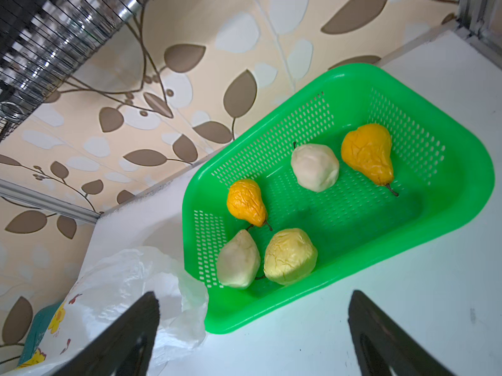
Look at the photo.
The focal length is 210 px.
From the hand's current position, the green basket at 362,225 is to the right.
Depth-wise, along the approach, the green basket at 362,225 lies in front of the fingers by 18.6 centimetres.
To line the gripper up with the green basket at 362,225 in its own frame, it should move 16.0 centimetres to the right and 9.6 centimetres down.
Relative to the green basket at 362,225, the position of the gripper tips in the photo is lower.
